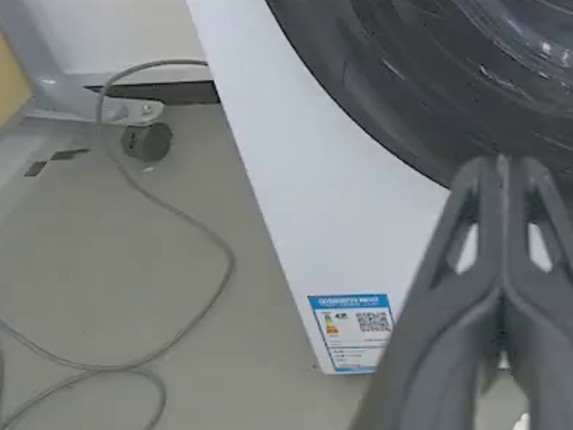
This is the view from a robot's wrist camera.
lens-to-door at 352,25 distance	41 cm
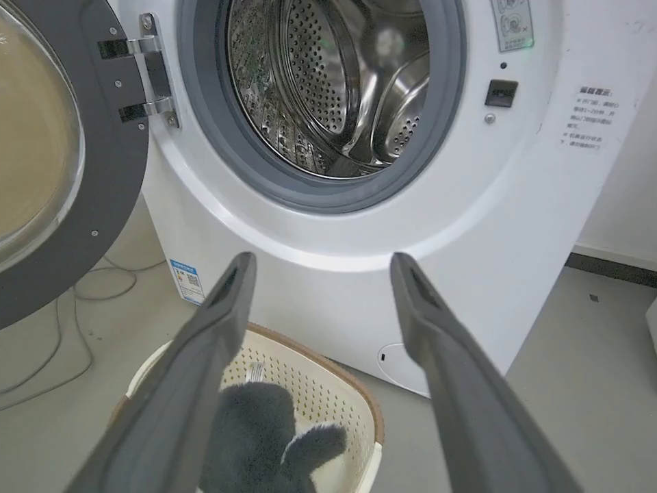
lens-to-spot at pixel 333,42 distance	67 cm
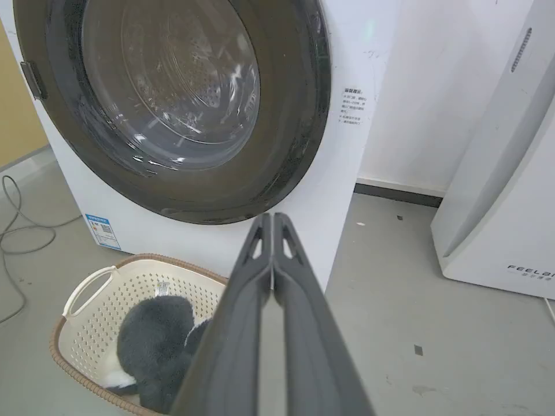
lens-to-spot at pixel 351,247 distance	84 cm
